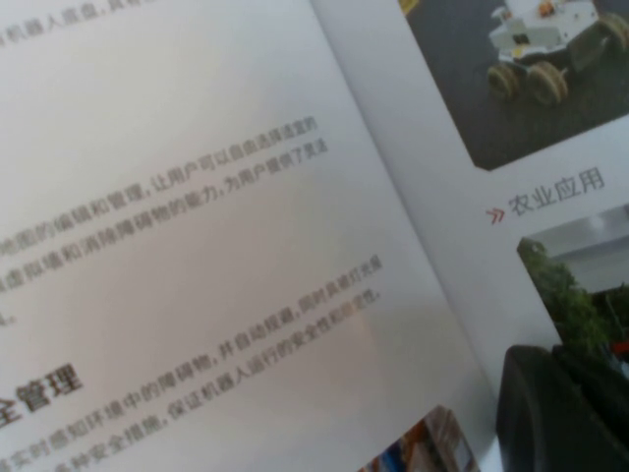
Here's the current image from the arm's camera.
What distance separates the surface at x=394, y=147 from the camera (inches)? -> 4.9 in from the camera.
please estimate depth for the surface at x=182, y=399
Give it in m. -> Maybe 0.100 m.
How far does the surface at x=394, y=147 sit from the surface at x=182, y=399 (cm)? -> That's roughly 6.5 cm.
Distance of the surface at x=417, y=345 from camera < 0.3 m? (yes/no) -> Yes
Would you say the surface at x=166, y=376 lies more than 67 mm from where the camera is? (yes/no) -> Yes
